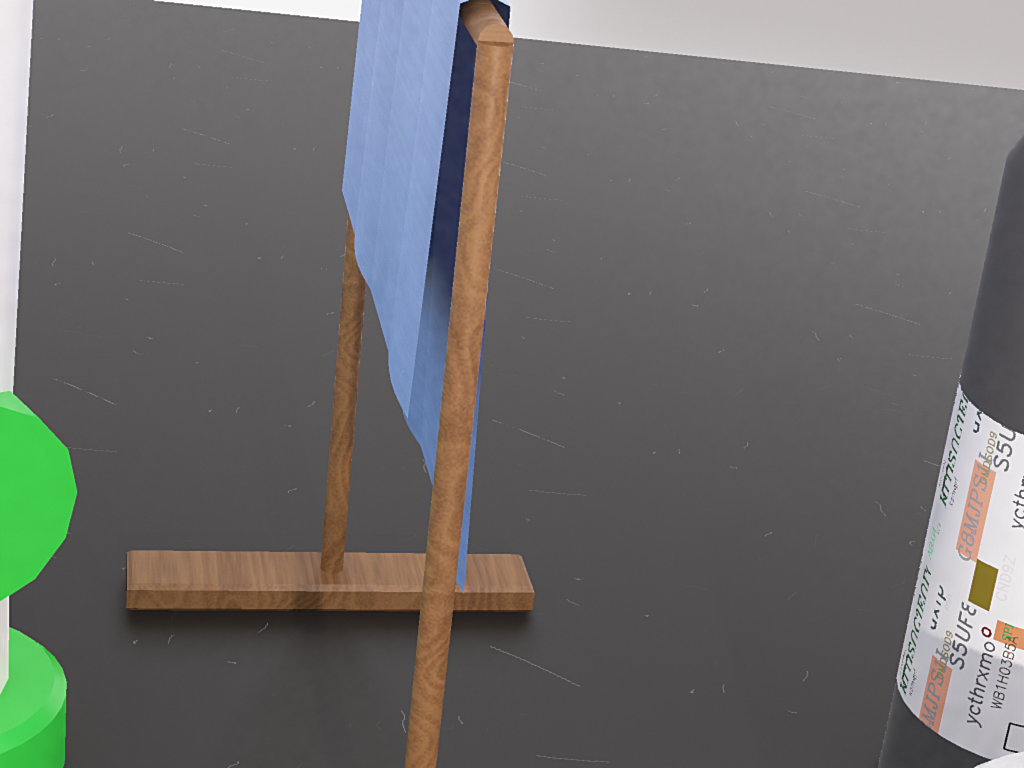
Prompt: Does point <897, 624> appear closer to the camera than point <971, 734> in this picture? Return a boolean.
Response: false

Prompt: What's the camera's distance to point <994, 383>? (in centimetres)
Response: 64.4 centimeters

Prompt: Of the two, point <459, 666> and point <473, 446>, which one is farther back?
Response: point <459, 666>

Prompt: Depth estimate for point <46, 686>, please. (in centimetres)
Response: 66.6 centimeters

